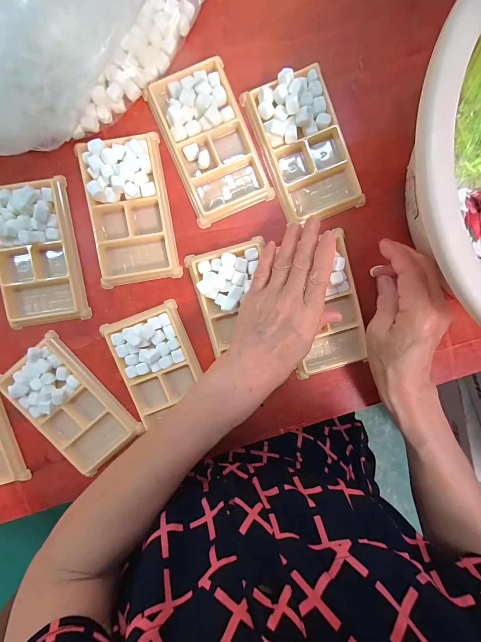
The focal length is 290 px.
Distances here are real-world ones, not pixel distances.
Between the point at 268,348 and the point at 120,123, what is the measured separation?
0.838 feet

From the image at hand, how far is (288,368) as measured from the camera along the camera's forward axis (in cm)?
24.6

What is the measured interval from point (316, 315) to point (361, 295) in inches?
3.26

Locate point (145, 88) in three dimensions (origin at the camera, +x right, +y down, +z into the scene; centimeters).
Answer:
(-8.8, -21.5, 27.1)

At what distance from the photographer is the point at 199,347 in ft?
1.001

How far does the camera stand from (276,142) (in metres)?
0.278

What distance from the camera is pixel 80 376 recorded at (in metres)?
0.295

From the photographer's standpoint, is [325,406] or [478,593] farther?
[325,406]

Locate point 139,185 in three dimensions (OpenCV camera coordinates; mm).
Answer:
(-96, -129, 278)

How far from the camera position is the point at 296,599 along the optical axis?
16.9cm

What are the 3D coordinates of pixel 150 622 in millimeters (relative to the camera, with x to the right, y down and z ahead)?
(-53, 177, 172)

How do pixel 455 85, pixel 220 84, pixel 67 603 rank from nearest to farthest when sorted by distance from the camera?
pixel 455 85 < pixel 67 603 < pixel 220 84

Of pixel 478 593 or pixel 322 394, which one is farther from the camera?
pixel 322 394

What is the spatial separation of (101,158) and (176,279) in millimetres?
126

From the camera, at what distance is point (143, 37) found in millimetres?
254

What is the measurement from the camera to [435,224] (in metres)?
0.185

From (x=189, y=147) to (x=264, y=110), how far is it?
0.251ft

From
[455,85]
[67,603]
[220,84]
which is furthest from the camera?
[220,84]

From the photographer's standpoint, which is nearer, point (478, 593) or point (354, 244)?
point (478, 593)

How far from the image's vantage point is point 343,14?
0.276 meters

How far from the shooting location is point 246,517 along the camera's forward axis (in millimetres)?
211

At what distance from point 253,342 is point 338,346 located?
0.112 m

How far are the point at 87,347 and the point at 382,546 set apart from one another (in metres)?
0.303
